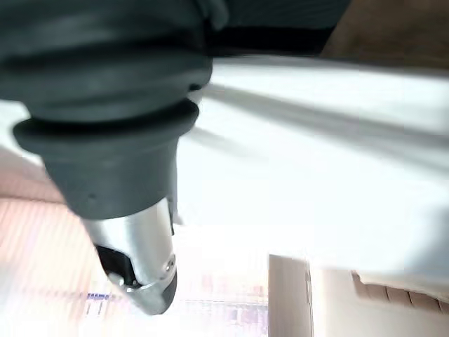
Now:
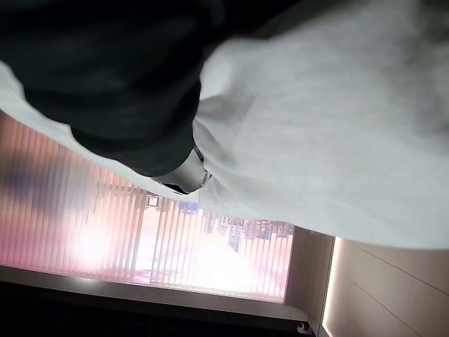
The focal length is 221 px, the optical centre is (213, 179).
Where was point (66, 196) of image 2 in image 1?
out of view
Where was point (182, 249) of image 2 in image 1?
out of view
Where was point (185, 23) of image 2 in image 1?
out of view
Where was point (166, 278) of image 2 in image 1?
out of view
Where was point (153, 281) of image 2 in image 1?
out of view
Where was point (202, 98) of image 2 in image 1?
out of view
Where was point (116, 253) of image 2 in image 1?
out of view
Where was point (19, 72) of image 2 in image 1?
on the gripper
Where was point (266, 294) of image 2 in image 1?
out of view
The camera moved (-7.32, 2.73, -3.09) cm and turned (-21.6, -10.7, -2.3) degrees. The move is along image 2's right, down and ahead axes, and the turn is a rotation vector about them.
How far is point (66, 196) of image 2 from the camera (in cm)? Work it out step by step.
Match in image 1: out of view, so can't triangulate
Estimated depth ≈ 139.5 cm
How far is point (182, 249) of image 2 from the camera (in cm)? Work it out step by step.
Match in image 1: out of view, so can't triangulate
Estimated depth ≈ 139.5 cm
